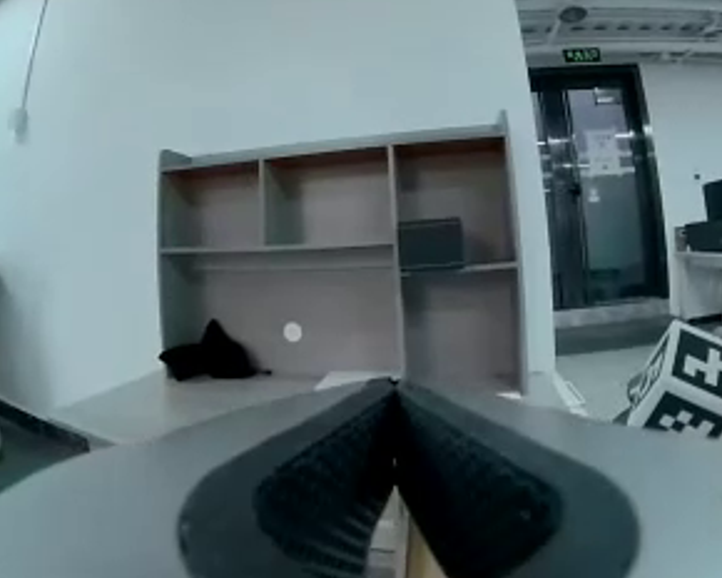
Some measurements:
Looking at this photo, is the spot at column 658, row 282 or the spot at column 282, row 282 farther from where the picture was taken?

spot at column 658, row 282

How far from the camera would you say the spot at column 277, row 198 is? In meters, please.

0.911

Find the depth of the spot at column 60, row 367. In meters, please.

1.302

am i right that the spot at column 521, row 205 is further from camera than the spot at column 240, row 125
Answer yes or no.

No.

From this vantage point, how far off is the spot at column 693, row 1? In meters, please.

1.733

